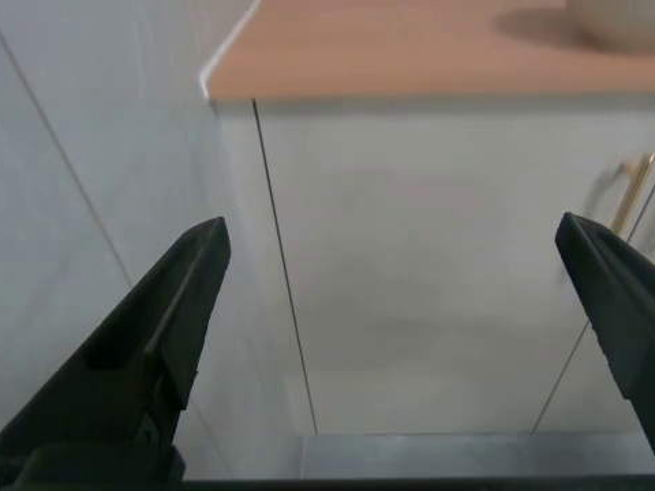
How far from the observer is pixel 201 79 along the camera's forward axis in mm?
342

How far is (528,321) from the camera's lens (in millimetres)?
549

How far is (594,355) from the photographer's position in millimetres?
592

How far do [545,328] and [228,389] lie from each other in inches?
15.81

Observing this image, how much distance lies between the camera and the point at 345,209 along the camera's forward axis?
1.454 feet

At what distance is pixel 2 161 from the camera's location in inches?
6.80

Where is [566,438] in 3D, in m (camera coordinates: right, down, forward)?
(0.481, 0.388, 0.836)

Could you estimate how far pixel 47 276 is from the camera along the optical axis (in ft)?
0.639

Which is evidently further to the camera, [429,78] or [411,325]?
[411,325]

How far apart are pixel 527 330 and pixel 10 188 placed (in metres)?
0.561

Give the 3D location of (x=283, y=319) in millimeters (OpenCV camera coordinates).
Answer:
(-55, 96, 572)

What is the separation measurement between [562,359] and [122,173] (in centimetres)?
60.4

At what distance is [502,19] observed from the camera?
1.552ft

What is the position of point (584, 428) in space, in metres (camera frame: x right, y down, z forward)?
(0.465, 0.332, 0.751)

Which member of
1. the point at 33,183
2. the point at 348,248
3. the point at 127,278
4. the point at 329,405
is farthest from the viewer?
the point at 329,405

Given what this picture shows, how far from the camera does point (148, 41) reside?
267mm

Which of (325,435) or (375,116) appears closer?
(375,116)

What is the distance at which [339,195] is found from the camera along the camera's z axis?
433mm

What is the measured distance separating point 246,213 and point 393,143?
0.538 ft

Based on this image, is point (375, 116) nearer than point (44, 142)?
No

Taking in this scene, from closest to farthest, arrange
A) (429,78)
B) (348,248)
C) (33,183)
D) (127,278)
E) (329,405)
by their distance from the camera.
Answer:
(33,183), (127,278), (429,78), (348,248), (329,405)

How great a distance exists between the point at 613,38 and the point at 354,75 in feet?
0.762

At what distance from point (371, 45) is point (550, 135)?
17.7cm
